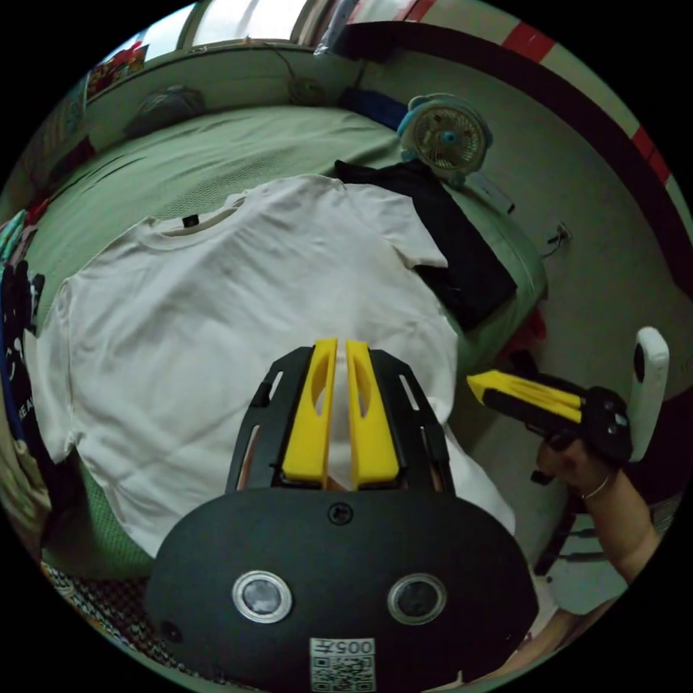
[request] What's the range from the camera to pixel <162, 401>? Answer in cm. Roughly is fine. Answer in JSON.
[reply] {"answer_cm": 19}
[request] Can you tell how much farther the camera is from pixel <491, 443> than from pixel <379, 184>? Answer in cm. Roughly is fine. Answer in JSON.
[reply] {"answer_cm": 60}
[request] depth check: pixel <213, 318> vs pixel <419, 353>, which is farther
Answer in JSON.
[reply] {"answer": "pixel <419, 353>"}
